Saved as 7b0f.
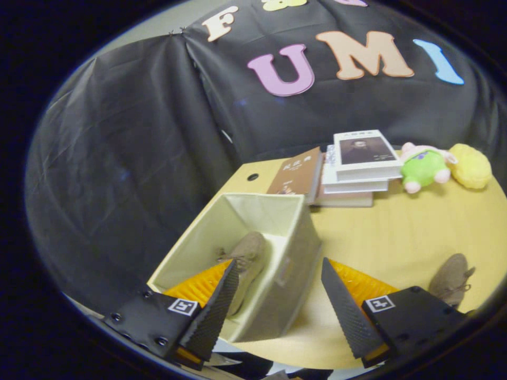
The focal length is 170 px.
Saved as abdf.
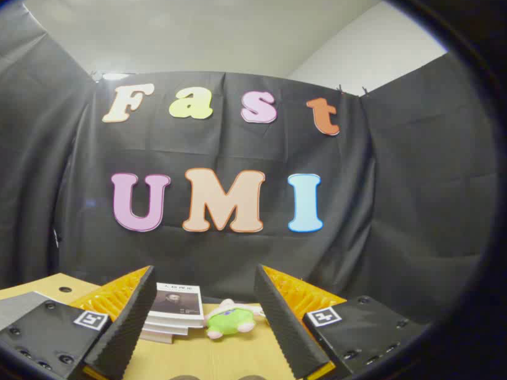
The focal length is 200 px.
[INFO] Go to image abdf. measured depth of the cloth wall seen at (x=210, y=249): 86 centimetres
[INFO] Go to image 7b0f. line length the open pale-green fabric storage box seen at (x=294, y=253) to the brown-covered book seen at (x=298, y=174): 34 centimetres
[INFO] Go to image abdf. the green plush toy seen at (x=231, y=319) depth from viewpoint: 44 centimetres
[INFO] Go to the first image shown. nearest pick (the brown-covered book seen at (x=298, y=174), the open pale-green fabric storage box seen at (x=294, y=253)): the open pale-green fabric storage box
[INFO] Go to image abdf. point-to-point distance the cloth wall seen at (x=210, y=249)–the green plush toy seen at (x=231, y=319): 45 centimetres
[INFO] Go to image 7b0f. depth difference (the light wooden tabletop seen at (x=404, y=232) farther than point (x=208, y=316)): 19 centimetres
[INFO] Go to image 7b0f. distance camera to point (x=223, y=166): 100 centimetres
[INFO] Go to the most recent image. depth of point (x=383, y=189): 96 centimetres
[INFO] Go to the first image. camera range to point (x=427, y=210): 25 centimetres
